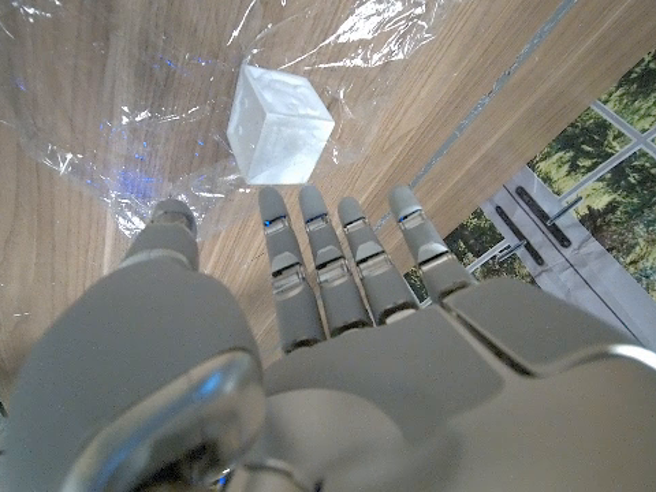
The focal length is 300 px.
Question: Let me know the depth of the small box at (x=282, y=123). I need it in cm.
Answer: Roughly 19.5 cm from the viewpoint.

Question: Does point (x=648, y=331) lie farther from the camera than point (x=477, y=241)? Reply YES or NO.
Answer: NO

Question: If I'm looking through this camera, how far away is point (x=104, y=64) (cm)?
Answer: That's 16.9 cm.

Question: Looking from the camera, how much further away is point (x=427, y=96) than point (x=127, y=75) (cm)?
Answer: It's 13.8 cm farther away.

